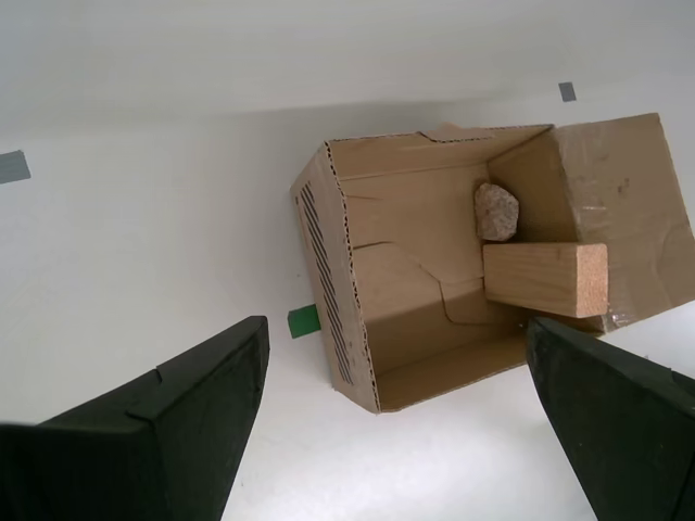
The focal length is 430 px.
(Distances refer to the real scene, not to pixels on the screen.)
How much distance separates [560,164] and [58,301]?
44.6 cm

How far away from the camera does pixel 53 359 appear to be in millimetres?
333

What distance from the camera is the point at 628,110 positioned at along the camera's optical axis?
1.919 ft

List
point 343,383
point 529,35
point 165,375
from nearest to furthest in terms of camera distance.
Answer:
point 165,375 < point 343,383 < point 529,35

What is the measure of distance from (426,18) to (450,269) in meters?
0.29

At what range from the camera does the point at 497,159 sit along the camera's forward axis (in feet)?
1.53

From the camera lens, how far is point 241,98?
0.40 metres

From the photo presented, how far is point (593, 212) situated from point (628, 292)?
76 mm

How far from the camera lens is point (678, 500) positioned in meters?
0.06

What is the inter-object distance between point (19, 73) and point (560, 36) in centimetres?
59.9

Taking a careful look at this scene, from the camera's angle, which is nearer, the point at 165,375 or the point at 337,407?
the point at 165,375

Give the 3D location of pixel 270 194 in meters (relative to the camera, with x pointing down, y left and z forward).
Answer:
(-0.066, 0.080, 0.403)

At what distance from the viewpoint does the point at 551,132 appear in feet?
1.28

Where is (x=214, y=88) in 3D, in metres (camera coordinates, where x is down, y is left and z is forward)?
(-0.164, 0.131, 0.395)

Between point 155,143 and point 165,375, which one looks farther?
point 155,143

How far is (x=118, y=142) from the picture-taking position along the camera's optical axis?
36.3cm

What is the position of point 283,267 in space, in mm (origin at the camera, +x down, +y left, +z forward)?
(3, 67, 401)

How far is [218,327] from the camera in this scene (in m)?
0.38

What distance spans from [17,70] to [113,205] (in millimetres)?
129

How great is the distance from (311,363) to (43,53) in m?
0.35

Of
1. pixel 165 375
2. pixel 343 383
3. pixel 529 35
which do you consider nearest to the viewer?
pixel 165 375

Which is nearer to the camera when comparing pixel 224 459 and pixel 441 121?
pixel 224 459

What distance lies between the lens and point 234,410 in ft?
0.27
